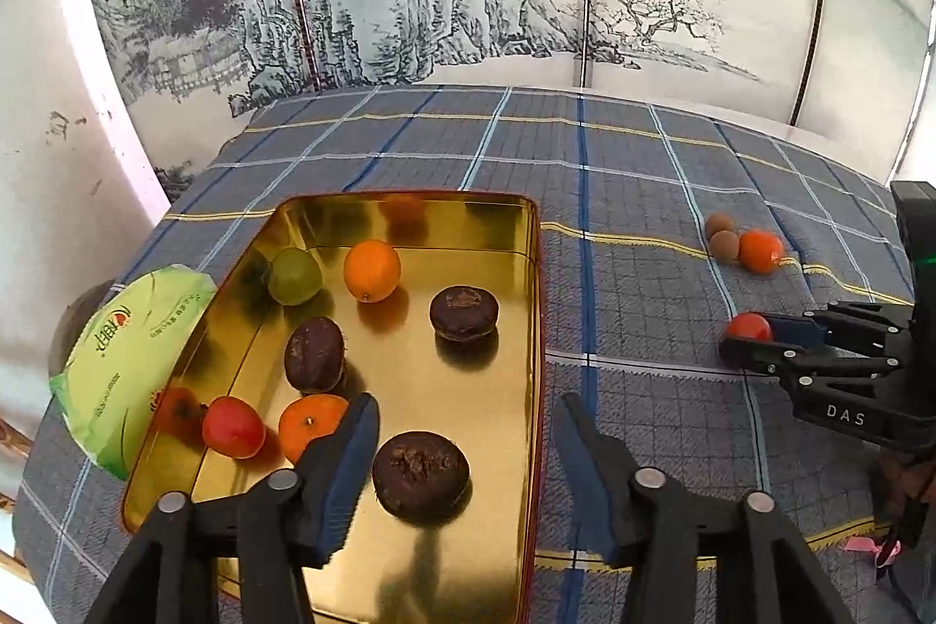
Suppose a radar at the camera lens pinged once. Would the echo off the small orange fruit at [371, 264] arrive after the echo off the dark brown wrinkled round fruit at [422, 474]?
yes
After a vertical flip of this frame, where would the green round fruit at [296, 279] appear: right or left?
left
If the two objects were actually the same size, which would look bigger in the image, the dark brown wrinkled round fruit at [422, 474] or the small orange fruit at [371, 264]?
the dark brown wrinkled round fruit
